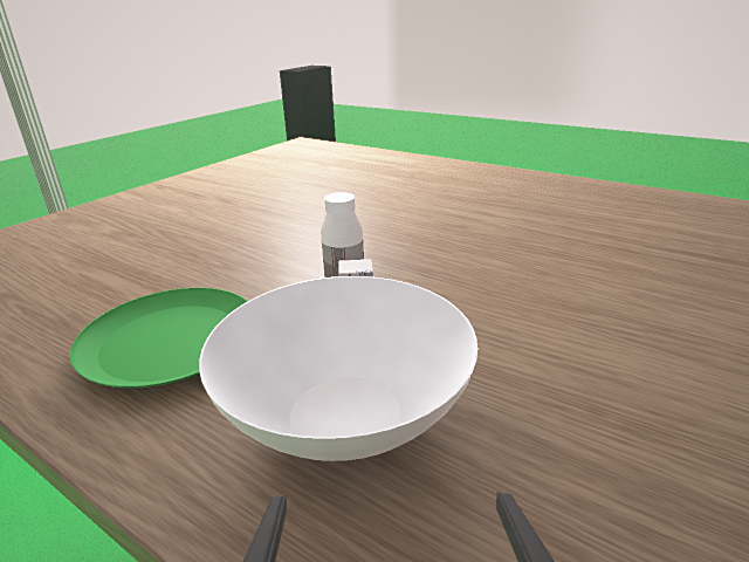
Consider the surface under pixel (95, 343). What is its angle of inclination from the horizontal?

roughly 21°

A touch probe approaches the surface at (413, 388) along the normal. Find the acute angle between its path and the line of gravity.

roughly 42°

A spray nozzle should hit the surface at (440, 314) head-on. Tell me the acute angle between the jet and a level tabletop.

roughly 22°

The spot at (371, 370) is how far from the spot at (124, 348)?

roughly 24 centimetres

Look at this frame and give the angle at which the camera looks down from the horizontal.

roughly 28°

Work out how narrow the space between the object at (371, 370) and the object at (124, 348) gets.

roughly 5 centimetres

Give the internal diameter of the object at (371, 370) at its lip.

roughly 19 centimetres

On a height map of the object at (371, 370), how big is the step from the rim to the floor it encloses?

roughly 7 centimetres

